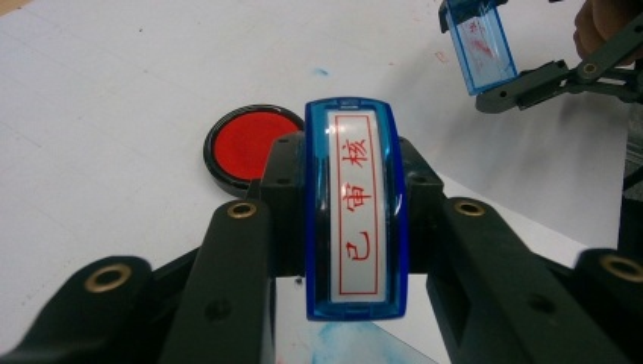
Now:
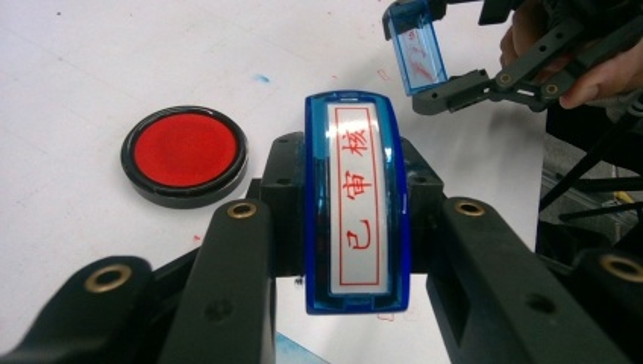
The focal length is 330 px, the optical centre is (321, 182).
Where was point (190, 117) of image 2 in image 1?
[260, 115]
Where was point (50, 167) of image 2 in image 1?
[148, 167]
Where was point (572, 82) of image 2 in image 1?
moved
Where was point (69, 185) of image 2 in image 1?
[163, 183]
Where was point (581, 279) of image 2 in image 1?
on the gripper
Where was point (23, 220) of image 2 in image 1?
[132, 214]
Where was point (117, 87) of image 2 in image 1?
[193, 92]
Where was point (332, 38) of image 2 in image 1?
[387, 24]
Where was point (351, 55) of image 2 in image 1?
[407, 39]
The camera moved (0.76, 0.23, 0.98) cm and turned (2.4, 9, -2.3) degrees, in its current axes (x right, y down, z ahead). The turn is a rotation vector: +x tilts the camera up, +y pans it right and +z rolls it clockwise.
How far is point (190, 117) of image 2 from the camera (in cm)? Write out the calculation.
In image 1: (260, 115)
Lens distortion: small
Without the rotation = (260, 115) rotated by (-2.4, -9, 2.3) degrees = (208, 123)
Shift in x = 208 − 190 = 18 px
Pixels from centre = 208 − 321 = -113 px
Depth = (focal length × move right − pixels from centre × move ahead) / shift = (330 × 0.76 − (-113) × 0.98) / 18 = (250.8 − (-110.74)) / 18 = 361.54 / 18 = 20.1 cm
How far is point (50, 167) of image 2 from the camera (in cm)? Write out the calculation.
In image 1: (148, 167)
Lens distortion: small
Without the rotation = (148, 167) rotated by (-2.4, -9, 2.3) degrees = (76, 171)
Shift in x = 76 − 50 = 26 px
Pixels from centre = 76 − 321 = -245 px
Depth = (focal length × move right − pixels from centre × move ahead) / shift = (330 × 0.76 − (-245) × 0.98) / 26 = (250.8 − (-240.1)) / 26 = 490.9 / 26 = 18.9 cm
